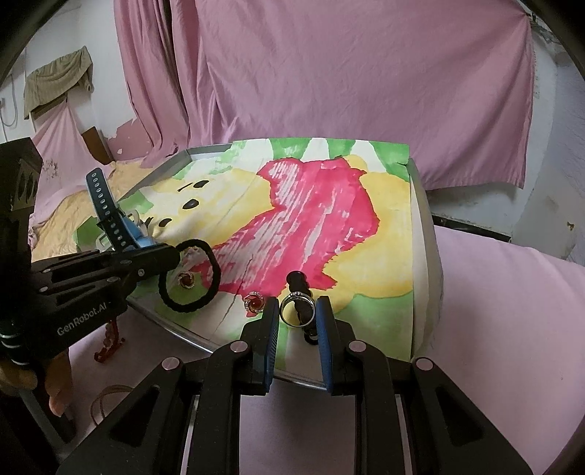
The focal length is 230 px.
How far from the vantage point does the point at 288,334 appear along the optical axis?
13.0cm

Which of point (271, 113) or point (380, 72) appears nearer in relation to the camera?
point (380, 72)

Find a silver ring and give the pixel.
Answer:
(297, 311)

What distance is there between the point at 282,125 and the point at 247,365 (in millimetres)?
886

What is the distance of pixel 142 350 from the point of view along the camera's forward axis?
12.6 centimetres

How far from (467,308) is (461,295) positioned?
12 mm

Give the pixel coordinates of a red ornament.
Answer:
(108, 342)

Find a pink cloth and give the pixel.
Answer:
[512,329]

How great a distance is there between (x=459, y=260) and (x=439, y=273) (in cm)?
7.2

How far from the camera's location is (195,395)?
0.063m

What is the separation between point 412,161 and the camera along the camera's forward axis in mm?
214

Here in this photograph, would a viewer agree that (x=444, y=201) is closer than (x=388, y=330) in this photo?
No

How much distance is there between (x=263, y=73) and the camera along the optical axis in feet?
2.195

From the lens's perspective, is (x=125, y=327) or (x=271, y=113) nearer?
(x=125, y=327)

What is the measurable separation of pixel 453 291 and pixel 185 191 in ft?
1.058

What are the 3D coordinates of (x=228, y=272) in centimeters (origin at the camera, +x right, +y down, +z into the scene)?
(-5.1, 2.0, 17.0)

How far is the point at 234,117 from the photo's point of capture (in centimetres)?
77.0

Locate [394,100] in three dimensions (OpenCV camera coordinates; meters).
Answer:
(0.363, -0.531, 0.630)

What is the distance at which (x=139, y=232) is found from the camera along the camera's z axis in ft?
0.609

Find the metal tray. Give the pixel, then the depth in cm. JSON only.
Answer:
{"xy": [426, 227], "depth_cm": 14.9}

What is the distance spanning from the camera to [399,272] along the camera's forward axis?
0.152 meters
